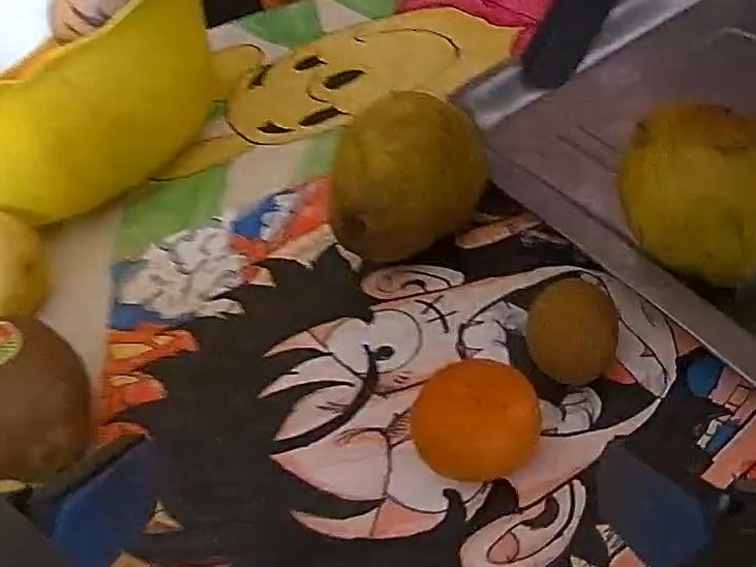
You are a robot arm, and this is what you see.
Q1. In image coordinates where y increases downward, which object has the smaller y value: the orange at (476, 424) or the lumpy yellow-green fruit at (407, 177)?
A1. the lumpy yellow-green fruit

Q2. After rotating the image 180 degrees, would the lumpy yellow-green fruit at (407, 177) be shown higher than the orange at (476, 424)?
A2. no

